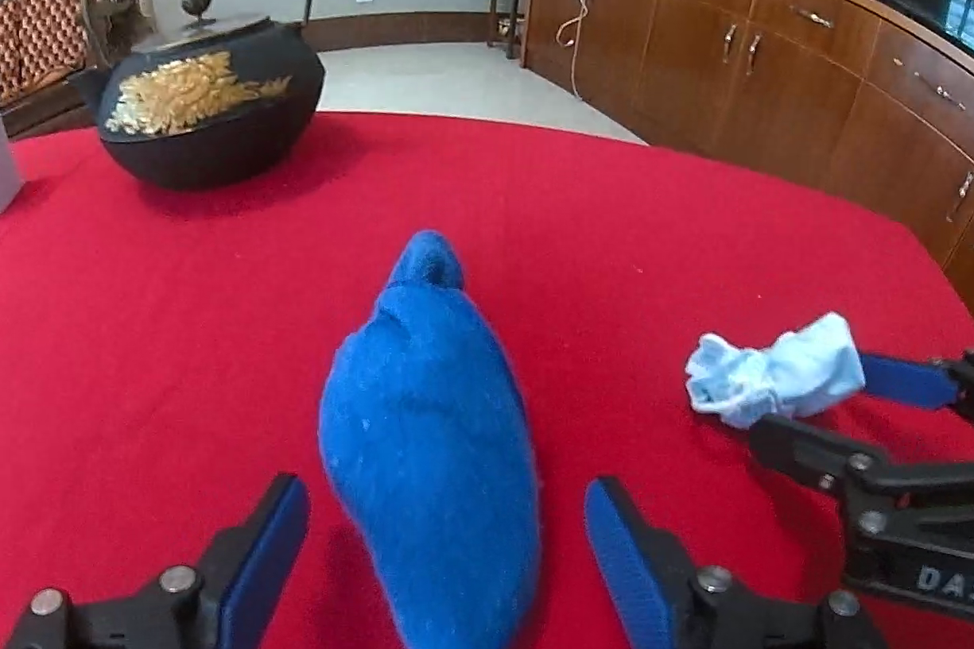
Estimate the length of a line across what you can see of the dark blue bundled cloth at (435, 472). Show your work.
True span ~ 4.8 cm
Edges: (346, 513), (530, 429)
Span in the image = sqrt((530 - 346)**2 + (513 - 429)**2) = 202 px
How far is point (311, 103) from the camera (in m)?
0.259
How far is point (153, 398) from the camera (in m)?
0.155
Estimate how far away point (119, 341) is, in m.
0.172
